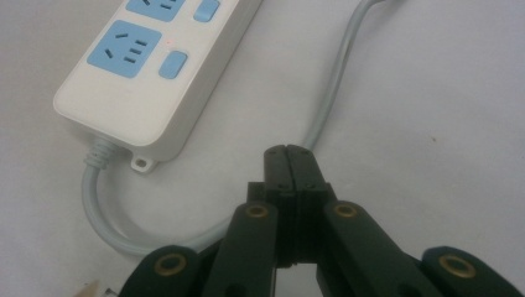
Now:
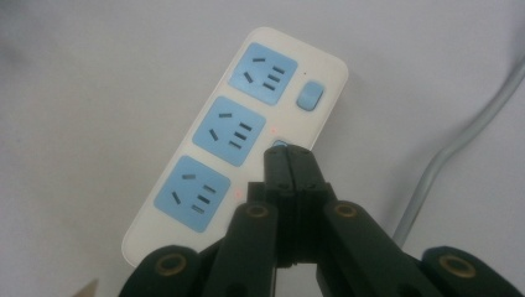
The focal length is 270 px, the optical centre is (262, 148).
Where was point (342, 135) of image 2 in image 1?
[277, 14]
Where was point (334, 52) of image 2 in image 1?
out of view
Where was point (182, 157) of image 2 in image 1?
[116, 22]
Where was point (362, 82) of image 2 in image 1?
out of view
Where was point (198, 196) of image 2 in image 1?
[130, 49]
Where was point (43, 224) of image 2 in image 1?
out of view
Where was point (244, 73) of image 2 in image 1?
out of view
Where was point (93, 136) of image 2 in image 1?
[39, 41]
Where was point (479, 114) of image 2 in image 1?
out of view
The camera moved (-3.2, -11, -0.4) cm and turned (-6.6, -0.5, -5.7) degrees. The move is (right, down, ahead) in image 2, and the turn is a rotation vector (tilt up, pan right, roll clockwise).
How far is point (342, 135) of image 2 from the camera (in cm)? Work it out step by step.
In image 1: (277, 14)
Lens distortion: small
With the camera's turn undone = (277, 14) rotated by (6.6, 0.5, 5.7) degrees = (296, -25)
Shift in y = -25 - 135 = -160 px
Pixels from centre = -25 - 148 = -173 px
Depth = (focal length * move down - pixels from centre * move ahead) / shift = (270 * (-11) - (-173) * (-0.4)) / (-160) = (-2970 - 69.2) / (-160) = -3039.2 / (-160) = 19.0 cm
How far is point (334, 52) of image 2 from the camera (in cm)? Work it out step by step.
In image 1: out of view, so can't triangulate
Estimated depth ≈ 20.2 cm
